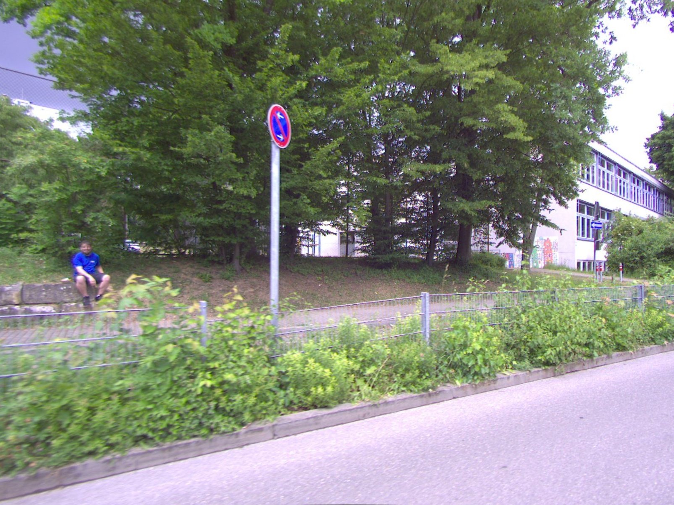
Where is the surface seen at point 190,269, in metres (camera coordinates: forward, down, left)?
(10.96, 0.42, 3.81)

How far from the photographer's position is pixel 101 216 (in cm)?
890

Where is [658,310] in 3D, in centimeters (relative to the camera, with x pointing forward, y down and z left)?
(683, 95, -546)

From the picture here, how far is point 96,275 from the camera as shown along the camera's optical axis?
857 centimetres

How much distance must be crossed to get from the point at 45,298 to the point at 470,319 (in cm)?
787

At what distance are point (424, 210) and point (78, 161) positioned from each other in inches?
497

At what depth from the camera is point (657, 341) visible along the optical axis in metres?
6.63

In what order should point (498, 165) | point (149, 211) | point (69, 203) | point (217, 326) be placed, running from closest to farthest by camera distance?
1. point (217, 326)
2. point (69, 203)
3. point (149, 211)
4. point (498, 165)

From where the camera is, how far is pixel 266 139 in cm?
424

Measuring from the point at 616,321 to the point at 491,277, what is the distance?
10.1 metres

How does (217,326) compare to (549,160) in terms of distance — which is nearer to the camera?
(217,326)

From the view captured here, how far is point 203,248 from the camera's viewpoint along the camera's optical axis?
11.7 m

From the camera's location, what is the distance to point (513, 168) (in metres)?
13.1

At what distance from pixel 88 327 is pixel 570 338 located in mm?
7966

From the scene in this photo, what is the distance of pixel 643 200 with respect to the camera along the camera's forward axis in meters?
41.2

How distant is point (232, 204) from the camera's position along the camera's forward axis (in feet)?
31.5

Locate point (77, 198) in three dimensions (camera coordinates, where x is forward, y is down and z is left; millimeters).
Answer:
(8788, -1062, 5355)

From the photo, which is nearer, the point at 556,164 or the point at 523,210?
the point at 556,164

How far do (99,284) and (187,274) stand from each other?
2.36 m

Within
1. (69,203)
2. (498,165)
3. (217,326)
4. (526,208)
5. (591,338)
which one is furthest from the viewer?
(526,208)

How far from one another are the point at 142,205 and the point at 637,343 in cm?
1108

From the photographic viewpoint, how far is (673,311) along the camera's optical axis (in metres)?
7.54
